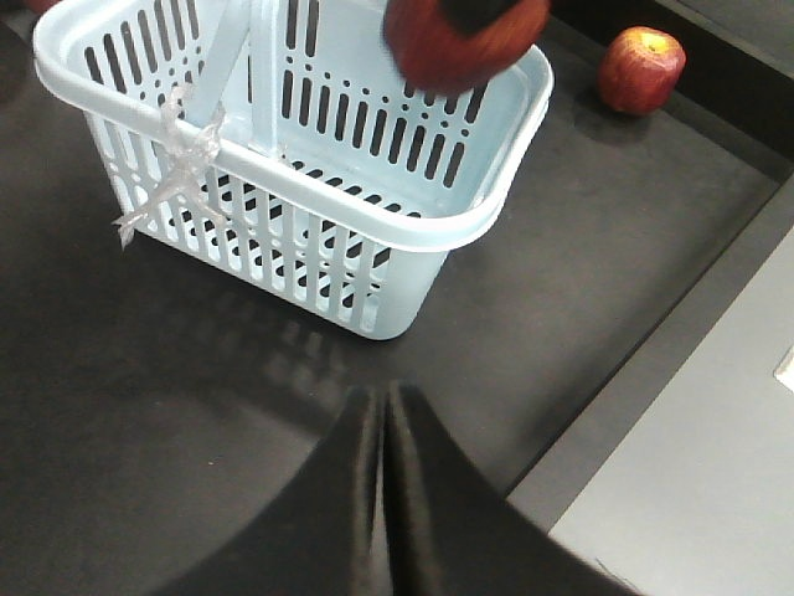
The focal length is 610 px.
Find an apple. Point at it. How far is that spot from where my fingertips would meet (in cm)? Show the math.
Where the fingertips would meet: pixel (383, 427), depth: about 12.0 cm
Apple: pixel (640, 67), depth: about 57.5 cm
Ahead = object depth - fingertip depth = 57.5 - 12.0 = 45.5 cm
Right of the fingertips: about 23.9 cm
Down from the fingertips: about -22.1 cm
Straight-line distance = sqrt(ahead^2 + right^2 + down^2) = sqrt(45.5^2 + 23.9^2 + (-22.1)^2) = 55.9 cm
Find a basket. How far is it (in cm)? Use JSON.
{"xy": [349, 176], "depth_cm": 50.9}
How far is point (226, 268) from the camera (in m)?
0.419
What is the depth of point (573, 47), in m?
0.689
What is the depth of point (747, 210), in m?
0.559
